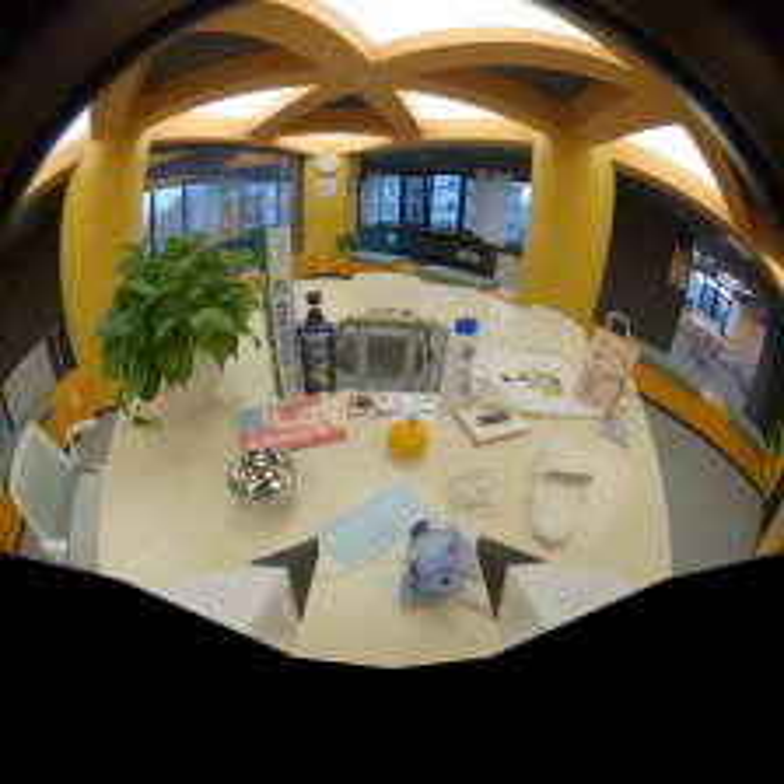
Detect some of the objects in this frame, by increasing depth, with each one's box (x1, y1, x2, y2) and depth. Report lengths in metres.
- blue plush toy: [402, 522, 483, 602]; 0.320 m
- green potted plant: [94, 231, 262, 427]; 0.409 m
- blue face mask: [315, 483, 430, 570]; 0.436 m
- silver metal bowl: [228, 448, 298, 514]; 0.440 m
- white slipper: [532, 441, 592, 546]; 0.468 m
- white cable: [448, 466, 494, 518]; 0.486 m
- orange fruit: [388, 420, 427, 458]; 0.519 m
- red book: [238, 392, 346, 452]; 0.584 m
- dark blue bottle: [298, 290, 336, 396]; 0.611 m
- pink paper bag: [574, 312, 640, 416]; 0.675 m
- green potted plant: [332, 231, 360, 252]; 4.472 m

